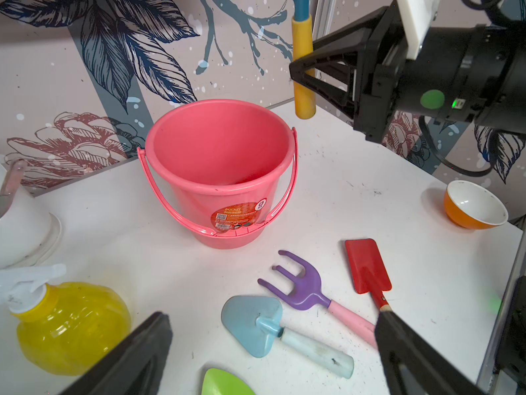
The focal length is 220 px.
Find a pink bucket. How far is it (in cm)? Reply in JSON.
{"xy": [222, 148], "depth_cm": 44.4}
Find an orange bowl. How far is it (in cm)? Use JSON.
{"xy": [480, 210], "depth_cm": 49.8}
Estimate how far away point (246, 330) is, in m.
0.31
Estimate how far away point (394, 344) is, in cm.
8.3
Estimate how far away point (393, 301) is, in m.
0.38
